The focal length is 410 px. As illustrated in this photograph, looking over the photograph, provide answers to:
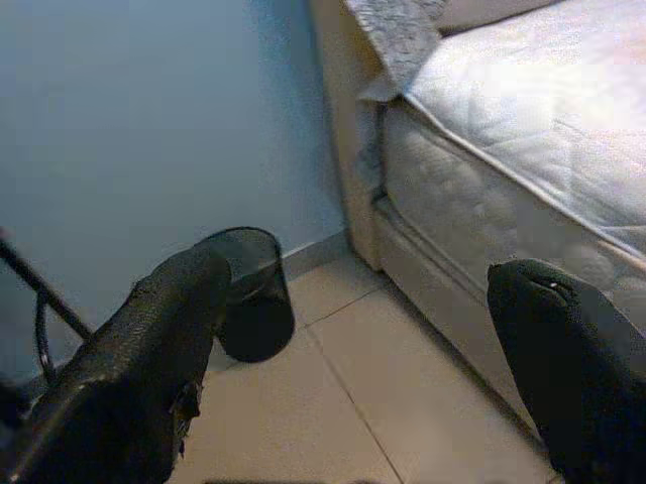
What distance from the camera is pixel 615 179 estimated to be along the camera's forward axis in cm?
46.1

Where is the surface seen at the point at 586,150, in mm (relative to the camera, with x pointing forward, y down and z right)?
(495, -112, 307)

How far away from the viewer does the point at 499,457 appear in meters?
0.797

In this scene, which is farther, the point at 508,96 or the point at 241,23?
the point at 241,23

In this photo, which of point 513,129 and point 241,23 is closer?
point 513,129

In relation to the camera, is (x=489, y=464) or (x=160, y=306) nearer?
(x=160, y=306)

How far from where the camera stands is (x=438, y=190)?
708mm

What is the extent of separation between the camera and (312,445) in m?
0.859

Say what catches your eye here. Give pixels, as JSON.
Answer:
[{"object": "bin", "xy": [248, 293]}]

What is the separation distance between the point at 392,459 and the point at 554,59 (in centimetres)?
76.4

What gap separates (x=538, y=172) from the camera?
52.5 cm

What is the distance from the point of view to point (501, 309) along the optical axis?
94 millimetres

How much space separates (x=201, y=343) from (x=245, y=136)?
0.876m

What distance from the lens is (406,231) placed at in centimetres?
86.9

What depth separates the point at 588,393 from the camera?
66 mm

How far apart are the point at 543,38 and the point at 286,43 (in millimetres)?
481

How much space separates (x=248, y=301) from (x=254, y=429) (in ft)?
0.897

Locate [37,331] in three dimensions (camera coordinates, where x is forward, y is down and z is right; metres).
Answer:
(0.762, 0.157, -0.528)
